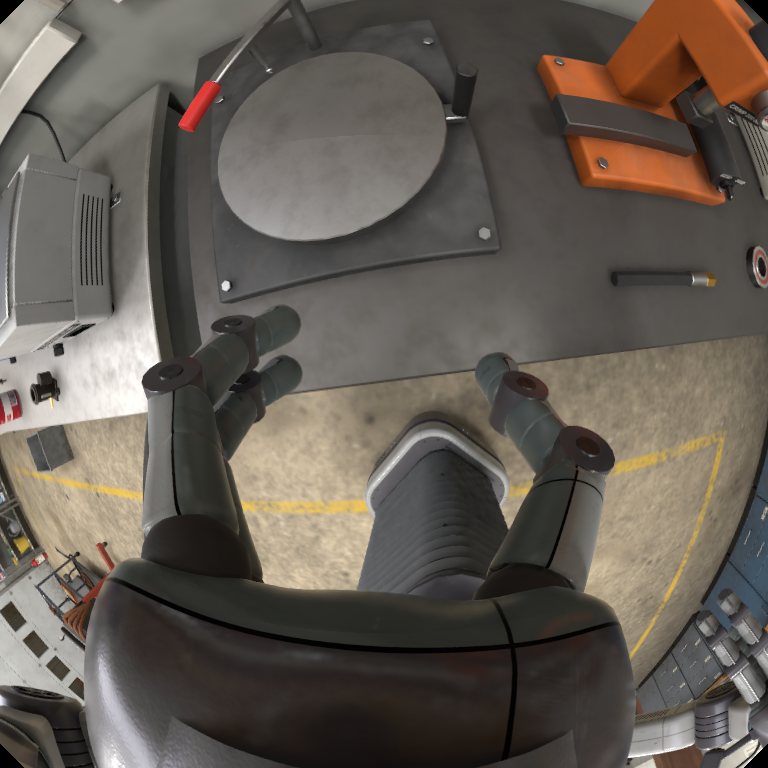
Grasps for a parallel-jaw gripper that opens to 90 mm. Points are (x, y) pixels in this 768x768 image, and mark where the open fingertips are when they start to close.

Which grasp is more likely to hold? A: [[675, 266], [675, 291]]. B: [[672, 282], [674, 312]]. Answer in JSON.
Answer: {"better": "A", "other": "finger_hits_object"}

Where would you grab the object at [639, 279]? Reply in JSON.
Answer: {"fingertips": [[664, 264], [668, 293]]}

